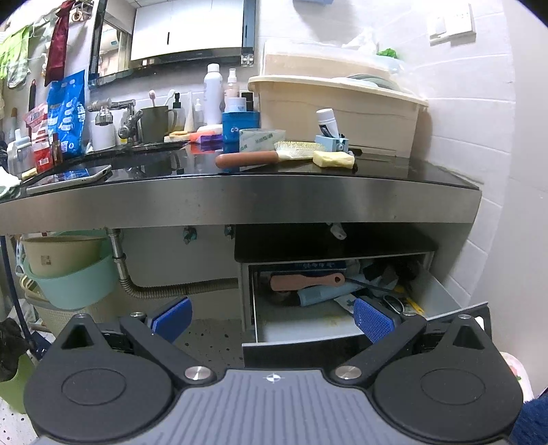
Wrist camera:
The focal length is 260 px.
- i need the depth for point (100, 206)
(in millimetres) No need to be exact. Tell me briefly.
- It's 319 mm away.
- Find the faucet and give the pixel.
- (131, 121)
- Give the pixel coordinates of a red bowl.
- No red bowl in view, so I can't say.
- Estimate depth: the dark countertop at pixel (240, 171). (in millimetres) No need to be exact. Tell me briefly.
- It's about 345 mm away.
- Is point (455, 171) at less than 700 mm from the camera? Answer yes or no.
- yes
